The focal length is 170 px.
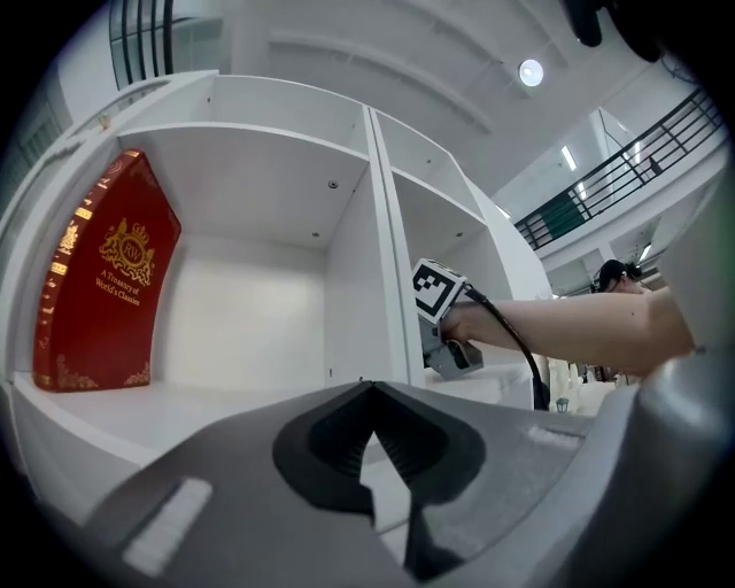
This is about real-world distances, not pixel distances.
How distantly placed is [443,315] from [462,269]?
230 mm

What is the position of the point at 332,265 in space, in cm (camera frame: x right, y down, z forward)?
(-6.7, -5.5, 31.4)

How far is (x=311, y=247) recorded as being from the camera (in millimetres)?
370

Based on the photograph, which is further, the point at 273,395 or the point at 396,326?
the point at 273,395

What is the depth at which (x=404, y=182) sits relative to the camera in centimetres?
22.9

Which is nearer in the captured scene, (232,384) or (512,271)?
(232,384)

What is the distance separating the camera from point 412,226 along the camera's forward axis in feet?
1.079

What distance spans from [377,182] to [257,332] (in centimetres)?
30.9

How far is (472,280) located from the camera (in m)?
0.353

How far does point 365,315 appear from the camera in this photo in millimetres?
169

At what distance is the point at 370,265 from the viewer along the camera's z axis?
16.9 cm

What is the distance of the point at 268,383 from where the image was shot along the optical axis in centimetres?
26.2

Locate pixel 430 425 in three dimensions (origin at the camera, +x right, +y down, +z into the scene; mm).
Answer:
(25, 53, 58)

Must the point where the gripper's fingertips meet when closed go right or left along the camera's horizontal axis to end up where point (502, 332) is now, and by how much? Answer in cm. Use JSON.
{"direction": "right", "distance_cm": 16.4}

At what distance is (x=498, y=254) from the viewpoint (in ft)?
0.978

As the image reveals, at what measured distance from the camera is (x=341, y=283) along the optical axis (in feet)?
0.826

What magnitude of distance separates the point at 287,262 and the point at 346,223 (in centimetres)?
16.5

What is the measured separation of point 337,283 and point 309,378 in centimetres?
18.5

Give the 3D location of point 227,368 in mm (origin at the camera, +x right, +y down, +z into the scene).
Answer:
(-244, 126, 238)

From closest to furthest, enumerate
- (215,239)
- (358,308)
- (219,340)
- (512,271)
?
(358,308), (219,340), (215,239), (512,271)

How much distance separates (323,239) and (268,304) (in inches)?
6.81

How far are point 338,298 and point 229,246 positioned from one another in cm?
26.7

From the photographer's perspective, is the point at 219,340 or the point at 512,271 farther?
the point at 512,271

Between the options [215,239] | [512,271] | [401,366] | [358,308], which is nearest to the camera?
[401,366]

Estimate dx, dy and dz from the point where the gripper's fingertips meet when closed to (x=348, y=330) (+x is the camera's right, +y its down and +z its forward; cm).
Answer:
(-3.3, -1.1, 9.7)

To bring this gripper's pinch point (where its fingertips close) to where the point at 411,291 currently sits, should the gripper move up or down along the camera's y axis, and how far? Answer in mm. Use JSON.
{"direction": "up", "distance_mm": 57}

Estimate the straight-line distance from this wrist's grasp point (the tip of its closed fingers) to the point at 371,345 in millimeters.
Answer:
44
